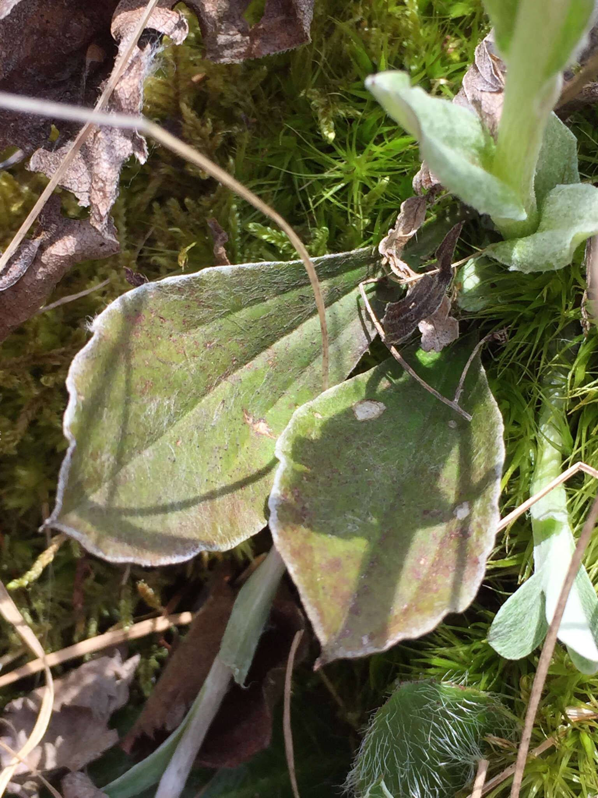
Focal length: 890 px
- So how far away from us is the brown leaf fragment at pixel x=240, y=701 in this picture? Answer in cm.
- 11.4 centimetres.
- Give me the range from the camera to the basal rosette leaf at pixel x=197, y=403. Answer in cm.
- 10.2 centimetres.
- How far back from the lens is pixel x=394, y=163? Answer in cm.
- 11.0 centimetres.
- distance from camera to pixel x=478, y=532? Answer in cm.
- 9.5 centimetres.
